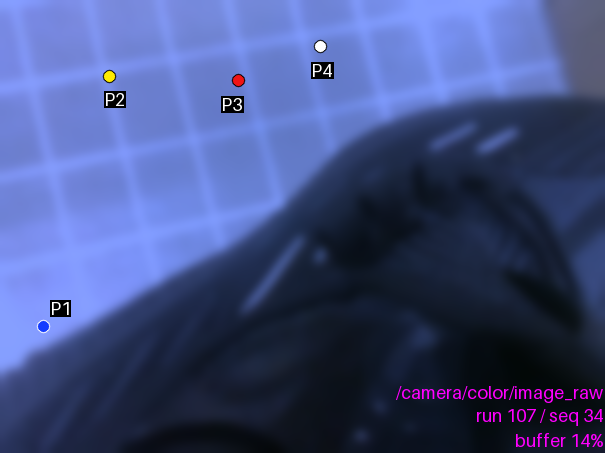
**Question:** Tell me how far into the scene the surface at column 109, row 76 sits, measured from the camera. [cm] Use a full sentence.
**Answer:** From where the picture was taken, the surface at column 109, row 76 is about 32.3 cm away.

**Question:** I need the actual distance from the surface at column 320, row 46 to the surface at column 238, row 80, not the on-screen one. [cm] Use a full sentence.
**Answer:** The surface at column 320, row 46 and the surface at column 238, row 80 sit about 5.6 cm from each other.

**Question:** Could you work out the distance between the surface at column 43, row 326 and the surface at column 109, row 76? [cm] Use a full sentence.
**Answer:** The surface at column 43, row 326 and the surface at column 109, row 76 are 14.2 cm apart.

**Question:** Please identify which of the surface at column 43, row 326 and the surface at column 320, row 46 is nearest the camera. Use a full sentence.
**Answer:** Out of the surface at column 43, row 326 and the surface at column 320, row 46, closest to the camera is the surface at column 43, row 326.

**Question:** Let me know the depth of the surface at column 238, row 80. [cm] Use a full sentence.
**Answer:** The surface at column 238, row 80 lies at roughly 33.6 cm from the camera.

